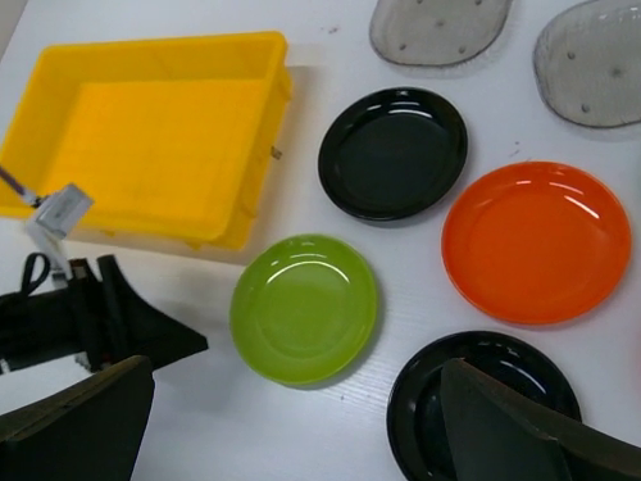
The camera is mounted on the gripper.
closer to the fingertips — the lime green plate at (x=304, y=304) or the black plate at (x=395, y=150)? the lime green plate
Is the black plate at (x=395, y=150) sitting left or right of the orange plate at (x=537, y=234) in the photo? left
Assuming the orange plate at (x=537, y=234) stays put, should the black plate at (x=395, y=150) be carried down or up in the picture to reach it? down
